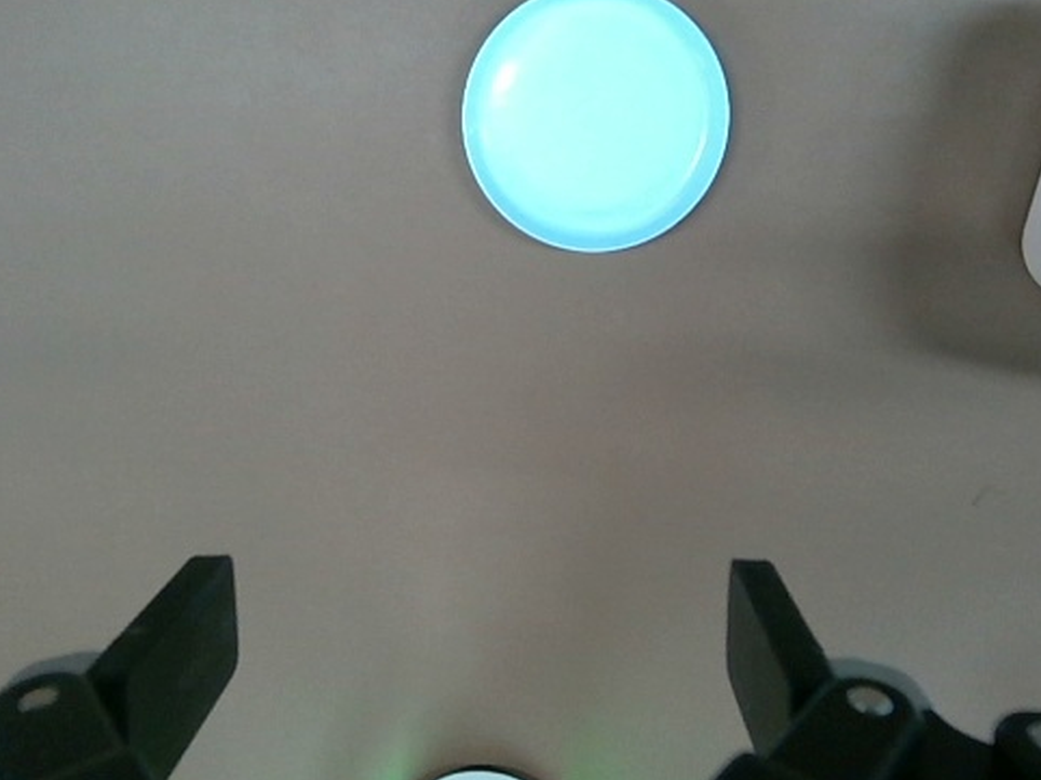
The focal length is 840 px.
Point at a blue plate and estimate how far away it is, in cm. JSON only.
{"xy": [597, 91], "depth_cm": 59.2}
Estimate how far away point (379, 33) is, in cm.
59.8
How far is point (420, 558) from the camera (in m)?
0.677
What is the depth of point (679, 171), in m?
0.598
